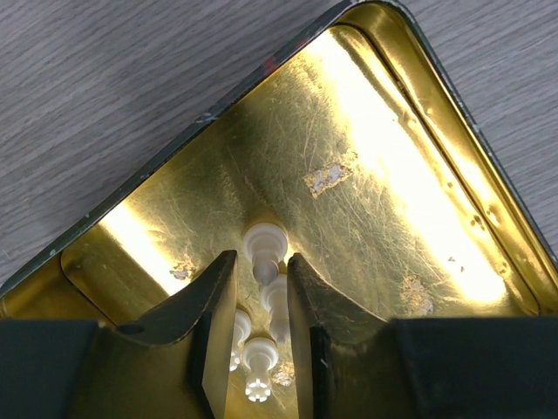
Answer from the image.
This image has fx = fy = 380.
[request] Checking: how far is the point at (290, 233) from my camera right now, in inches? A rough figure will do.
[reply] 7 in
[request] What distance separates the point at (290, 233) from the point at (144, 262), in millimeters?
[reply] 69 mm
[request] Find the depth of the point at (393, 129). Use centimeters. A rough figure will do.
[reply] 15 cm
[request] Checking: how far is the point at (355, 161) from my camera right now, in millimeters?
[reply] 159 mm
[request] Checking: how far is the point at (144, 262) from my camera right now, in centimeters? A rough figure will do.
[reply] 17 cm
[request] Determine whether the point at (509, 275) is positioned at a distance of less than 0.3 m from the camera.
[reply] Yes
